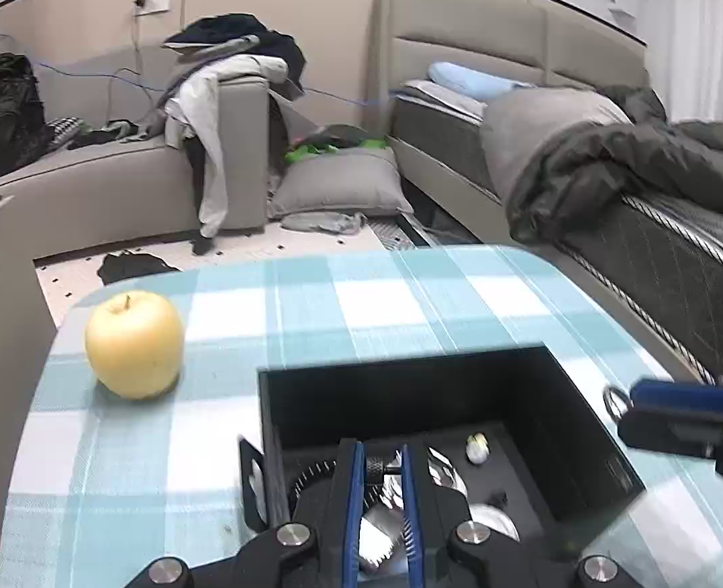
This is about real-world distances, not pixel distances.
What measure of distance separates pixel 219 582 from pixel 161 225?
1.33m

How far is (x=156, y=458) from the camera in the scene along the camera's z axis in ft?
0.75

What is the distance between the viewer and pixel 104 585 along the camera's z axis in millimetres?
149

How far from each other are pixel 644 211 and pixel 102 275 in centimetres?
137.4

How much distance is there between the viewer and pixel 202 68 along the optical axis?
3.416ft

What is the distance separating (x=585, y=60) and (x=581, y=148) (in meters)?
1.77

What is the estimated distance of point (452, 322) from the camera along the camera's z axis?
1.254 feet

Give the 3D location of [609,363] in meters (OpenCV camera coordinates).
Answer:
(0.241, 0.060, 0.346)

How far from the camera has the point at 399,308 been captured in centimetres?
39.3

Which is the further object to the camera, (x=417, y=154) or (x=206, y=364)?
(x=417, y=154)

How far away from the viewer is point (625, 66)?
187.0 centimetres

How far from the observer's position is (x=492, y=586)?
0.06 meters

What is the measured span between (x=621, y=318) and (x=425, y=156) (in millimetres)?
966

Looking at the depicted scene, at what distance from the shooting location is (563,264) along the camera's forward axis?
812 millimetres

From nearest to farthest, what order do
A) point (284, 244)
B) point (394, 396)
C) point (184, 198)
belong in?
1. point (394, 396)
2. point (184, 198)
3. point (284, 244)

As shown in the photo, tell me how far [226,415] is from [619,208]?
0.74 meters

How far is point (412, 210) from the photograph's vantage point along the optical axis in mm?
1407

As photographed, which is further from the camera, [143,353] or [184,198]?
[184,198]

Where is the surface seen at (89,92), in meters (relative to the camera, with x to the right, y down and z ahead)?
(-1.094, -0.864, 1.268)

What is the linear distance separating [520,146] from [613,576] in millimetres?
905

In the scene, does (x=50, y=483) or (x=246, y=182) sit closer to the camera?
(x=50, y=483)

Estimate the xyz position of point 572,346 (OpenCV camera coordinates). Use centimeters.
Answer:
(20.6, 4.6, 36.5)

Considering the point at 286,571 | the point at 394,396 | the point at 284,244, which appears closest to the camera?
the point at 286,571
